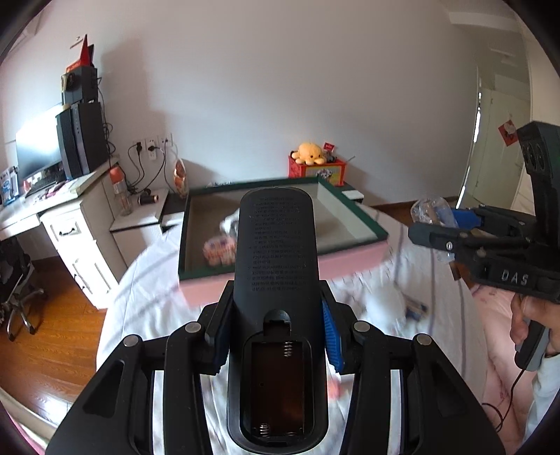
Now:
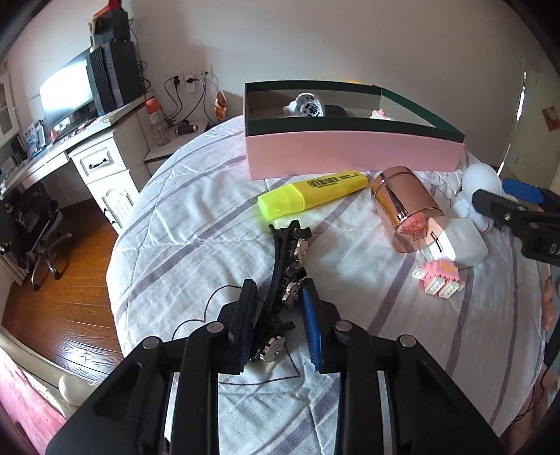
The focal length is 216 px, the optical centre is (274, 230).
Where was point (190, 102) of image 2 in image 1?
[151, 169]
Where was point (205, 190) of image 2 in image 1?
[157, 319]
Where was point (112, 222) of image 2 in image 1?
[82, 288]
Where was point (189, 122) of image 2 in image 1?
[151, 191]
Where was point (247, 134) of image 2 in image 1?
[181, 281]
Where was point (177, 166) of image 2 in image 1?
[135, 287]
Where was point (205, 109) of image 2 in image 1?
[166, 176]
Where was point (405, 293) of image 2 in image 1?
hidden
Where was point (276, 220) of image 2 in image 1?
hidden
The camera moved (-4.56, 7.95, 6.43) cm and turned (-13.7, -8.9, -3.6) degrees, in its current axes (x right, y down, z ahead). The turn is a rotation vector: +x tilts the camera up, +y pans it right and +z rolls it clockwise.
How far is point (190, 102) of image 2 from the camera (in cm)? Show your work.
Match in image 1: (151, 169)
Lens distortion: too large to triangulate
Estimated depth: about 104.9 cm
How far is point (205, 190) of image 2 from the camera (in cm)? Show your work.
Match in image 1: (157, 319)
Lens distortion: too large to triangulate
Estimated depth: about 19.0 cm
